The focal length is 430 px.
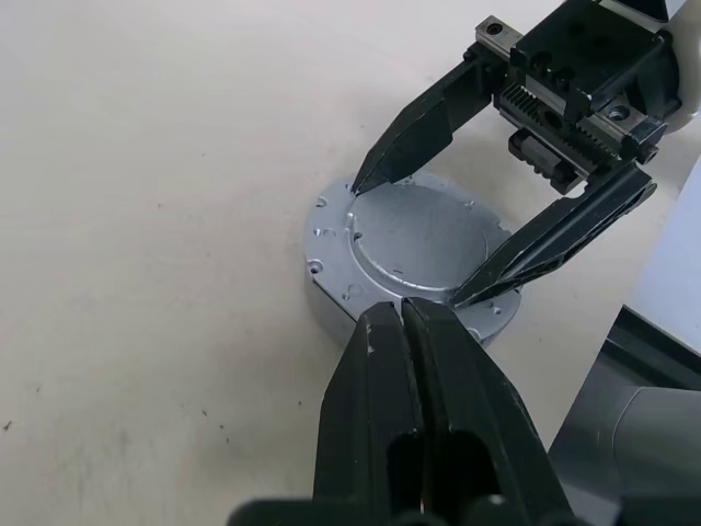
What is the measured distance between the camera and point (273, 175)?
0.22 metres

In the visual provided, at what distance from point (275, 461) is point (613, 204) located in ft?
0.46

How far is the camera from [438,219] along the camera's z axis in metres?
0.18

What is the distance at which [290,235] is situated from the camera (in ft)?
0.65

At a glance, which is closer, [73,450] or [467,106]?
[73,450]

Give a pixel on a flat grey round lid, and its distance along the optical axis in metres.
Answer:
(422, 235), 0.172 metres

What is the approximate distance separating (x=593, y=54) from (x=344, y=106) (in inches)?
5.91

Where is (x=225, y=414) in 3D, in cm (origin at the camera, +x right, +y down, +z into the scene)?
(-4.5, 5.3, 15.3)

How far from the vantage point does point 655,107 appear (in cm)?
14.7

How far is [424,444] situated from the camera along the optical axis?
0.06 meters

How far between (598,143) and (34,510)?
21.2 cm

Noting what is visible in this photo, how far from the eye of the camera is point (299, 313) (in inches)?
7.01

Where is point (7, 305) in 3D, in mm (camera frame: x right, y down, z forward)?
(-131, 15, 163)

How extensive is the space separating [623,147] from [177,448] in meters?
0.18

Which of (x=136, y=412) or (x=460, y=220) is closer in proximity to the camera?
(x=136, y=412)

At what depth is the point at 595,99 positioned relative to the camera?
134mm

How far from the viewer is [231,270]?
18.6 centimetres
